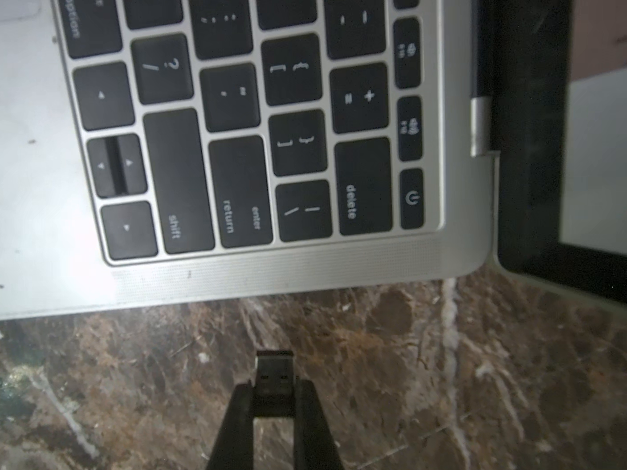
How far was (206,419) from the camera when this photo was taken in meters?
0.114

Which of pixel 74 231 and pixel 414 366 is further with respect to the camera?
pixel 414 366

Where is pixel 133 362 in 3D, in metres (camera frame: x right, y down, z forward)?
(-0.069, 0.045, 0.106)

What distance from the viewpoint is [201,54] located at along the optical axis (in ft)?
0.264

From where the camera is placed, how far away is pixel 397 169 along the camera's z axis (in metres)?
0.093

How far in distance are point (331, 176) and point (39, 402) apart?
0.457 feet

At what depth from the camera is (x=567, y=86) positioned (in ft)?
0.252

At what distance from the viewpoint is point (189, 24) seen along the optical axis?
0.258 ft

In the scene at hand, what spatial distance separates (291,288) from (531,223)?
68 mm

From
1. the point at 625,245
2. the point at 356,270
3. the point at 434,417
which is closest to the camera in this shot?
the point at 625,245

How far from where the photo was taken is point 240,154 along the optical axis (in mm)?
87

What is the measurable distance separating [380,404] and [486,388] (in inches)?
1.53

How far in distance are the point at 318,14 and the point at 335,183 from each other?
43mm

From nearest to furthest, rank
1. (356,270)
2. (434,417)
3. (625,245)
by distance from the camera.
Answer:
(625,245), (356,270), (434,417)

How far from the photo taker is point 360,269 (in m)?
0.097

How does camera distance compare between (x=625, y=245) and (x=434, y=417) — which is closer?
(x=625, y=245)

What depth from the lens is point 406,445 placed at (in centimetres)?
12.3

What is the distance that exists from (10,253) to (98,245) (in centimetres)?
3.0

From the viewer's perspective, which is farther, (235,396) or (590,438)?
(590,438)

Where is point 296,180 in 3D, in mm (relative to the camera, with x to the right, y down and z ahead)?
(-6, -16, 91)

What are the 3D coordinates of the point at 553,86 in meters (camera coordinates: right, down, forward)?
(0.057, -0.033, 0.080)

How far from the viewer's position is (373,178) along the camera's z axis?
9.2cm

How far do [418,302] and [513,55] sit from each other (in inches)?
2.86
